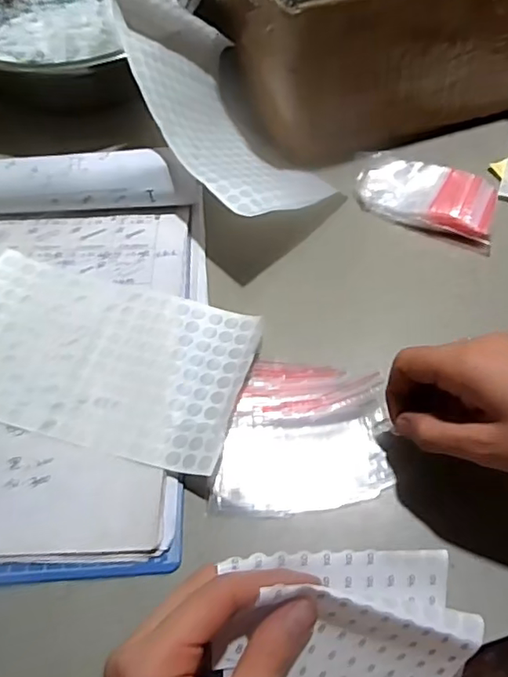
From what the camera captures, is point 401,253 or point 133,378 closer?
point 133,378

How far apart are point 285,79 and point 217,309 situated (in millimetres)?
192

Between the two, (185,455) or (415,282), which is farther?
(415,282)

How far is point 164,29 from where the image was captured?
0.480 m

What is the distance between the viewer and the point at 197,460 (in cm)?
33.7

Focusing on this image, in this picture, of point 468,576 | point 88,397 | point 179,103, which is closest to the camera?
point 468,576

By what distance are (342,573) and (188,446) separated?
12.4 cm

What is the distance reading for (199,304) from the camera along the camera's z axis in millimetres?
411

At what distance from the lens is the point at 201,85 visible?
0.515 metres

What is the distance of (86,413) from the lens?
368mm

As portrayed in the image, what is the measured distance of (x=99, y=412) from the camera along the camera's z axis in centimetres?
36.8

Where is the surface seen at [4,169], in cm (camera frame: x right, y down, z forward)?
(-18.3, -12.3, 44.7)

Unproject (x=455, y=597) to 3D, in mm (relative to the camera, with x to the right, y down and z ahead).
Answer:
(119, 153, 303)

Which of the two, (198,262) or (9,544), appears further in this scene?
(198,262)

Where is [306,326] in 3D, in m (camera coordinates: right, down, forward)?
(0.041, -0.008, 0.413)

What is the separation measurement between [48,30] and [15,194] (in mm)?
204

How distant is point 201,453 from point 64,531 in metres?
0.091

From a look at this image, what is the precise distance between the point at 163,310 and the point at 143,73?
0.608 feet

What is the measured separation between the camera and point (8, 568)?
0.325 metres

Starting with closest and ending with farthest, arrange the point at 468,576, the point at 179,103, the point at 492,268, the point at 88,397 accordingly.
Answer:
the point at 468,576 → the point at 88,397 → the point at 492,268 → the point at 179,103

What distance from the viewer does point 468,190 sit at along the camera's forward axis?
44.1cm

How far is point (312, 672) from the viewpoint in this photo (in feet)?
0.882
